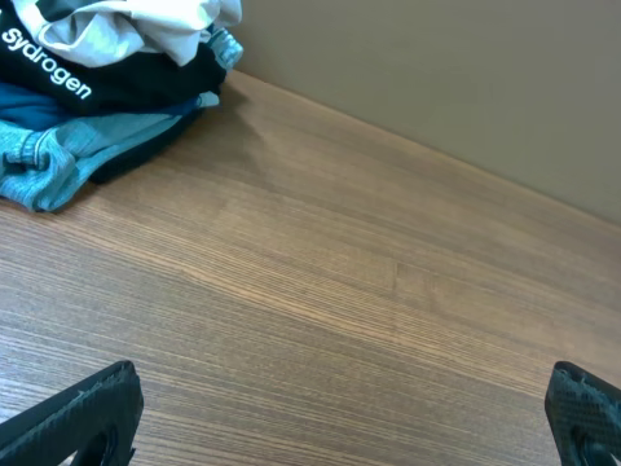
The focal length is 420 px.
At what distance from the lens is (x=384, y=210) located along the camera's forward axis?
445 mm

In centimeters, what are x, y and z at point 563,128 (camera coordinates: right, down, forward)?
(34.9, -14.4, 54.8)

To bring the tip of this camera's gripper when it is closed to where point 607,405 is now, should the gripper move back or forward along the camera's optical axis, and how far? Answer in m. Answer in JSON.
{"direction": "back", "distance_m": 0.025}

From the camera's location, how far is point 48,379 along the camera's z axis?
9.06 inches

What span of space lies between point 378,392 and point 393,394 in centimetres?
1.2

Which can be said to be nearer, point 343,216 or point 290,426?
point 290,426

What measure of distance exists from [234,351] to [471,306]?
219 millimetres

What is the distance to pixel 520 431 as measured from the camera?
0.943 ft

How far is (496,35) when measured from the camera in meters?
0.500

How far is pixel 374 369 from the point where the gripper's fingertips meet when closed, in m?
0.211

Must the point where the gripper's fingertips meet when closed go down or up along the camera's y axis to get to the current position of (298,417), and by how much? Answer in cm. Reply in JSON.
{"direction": "down", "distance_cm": 7.7}

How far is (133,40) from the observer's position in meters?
0.318

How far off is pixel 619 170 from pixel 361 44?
1.345ft

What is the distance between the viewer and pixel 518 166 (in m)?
0.595

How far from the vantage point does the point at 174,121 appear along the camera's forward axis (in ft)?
1.351

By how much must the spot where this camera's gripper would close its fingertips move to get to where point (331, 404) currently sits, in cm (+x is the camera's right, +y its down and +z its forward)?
(0.6, 7.4, 16.9)

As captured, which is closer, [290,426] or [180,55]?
[290,426]

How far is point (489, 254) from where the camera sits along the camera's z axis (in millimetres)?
445

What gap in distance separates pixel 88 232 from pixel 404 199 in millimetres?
312

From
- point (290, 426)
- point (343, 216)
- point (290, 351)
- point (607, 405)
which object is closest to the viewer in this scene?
point (607, 405)

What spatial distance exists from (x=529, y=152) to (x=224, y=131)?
424 millimetres

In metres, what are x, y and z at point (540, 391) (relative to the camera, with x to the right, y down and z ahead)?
(0.184, 0.127, 0.320)

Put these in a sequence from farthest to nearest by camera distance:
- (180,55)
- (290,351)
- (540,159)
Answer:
(540,159) > (180,55) > (290,351)

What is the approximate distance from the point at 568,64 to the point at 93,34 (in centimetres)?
52.0

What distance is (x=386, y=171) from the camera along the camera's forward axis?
50.9 cm

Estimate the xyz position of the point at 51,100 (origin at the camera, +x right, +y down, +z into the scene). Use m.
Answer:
(-0.182, -0.094, 0.311)

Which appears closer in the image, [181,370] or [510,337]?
[181,370]
